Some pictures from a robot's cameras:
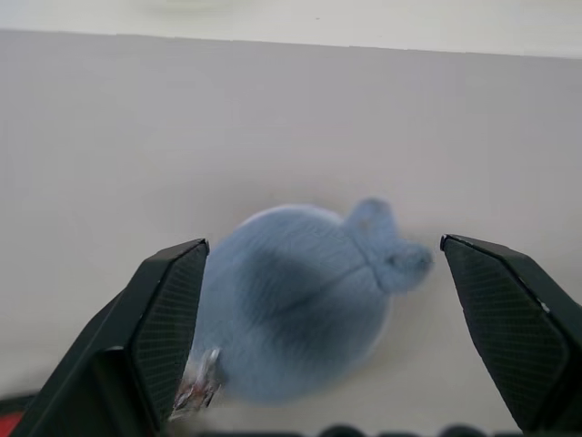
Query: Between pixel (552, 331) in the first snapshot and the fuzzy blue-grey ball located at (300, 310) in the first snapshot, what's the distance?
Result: 7.3 cm
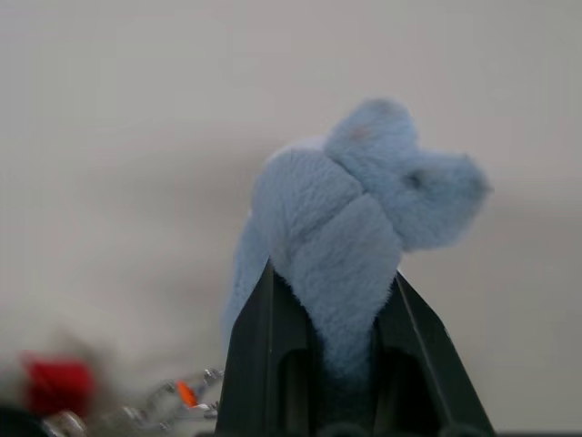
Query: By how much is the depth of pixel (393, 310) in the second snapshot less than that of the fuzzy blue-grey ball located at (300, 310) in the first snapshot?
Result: 5.7 cm
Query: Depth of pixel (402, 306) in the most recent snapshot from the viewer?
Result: 6.4 cm
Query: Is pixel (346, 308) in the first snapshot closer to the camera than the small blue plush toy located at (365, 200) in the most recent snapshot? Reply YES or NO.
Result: NO
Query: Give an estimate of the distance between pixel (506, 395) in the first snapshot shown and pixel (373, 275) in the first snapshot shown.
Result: 5.8 cm
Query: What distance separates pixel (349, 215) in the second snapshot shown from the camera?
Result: 6.5 cm
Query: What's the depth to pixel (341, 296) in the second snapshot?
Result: 6.3 cm
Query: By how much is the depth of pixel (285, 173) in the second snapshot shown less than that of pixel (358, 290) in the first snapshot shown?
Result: 5.1 cm
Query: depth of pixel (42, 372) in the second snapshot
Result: 15.2 cm
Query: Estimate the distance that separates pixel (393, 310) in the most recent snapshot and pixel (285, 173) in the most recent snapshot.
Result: 3.4 cm
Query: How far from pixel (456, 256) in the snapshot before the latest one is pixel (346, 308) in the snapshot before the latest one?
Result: 4.1 cm
